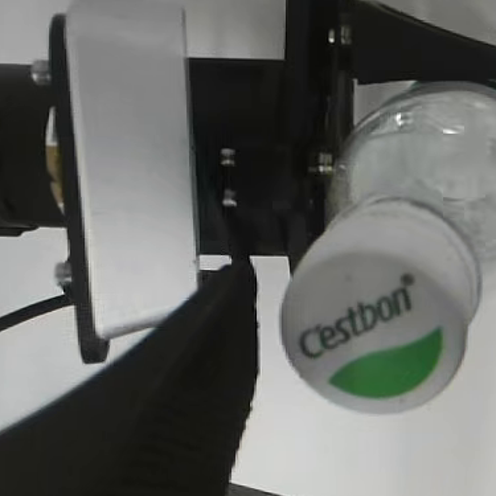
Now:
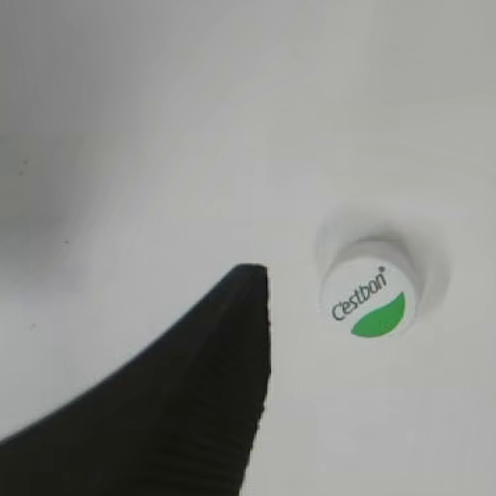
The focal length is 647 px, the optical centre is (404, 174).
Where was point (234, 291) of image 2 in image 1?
on the gripper
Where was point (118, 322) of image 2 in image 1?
out of view
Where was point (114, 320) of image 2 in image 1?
out of view
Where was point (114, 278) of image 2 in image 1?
out of view
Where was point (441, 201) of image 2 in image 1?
out of view
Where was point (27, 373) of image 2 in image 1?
out of view
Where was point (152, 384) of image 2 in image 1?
on the gripper
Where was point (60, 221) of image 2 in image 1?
out of view
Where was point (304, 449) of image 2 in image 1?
out of view
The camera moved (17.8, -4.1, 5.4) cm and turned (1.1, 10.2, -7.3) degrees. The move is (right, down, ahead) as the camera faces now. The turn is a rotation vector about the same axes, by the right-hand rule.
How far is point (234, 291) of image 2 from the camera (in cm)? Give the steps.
Same point in image 1: it moves with the camera, so can't triangulate
Estimated depth ≈ 10.3 cm
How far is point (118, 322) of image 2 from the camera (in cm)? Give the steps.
Same point in image 1: out of view, so can't triangulate
Estimated depth ≈ 22.1 cm
